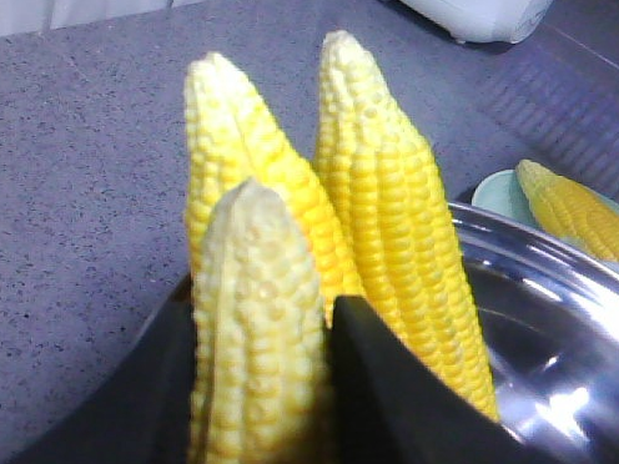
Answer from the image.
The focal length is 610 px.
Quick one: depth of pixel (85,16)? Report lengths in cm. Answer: 48.7 cm
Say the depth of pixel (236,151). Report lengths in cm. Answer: 14.5 cm
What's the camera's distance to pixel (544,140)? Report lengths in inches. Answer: 26.1 in
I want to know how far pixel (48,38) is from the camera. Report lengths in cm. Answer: 46.0 cm
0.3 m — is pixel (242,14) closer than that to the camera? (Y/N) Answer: N
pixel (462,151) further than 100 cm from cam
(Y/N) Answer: N
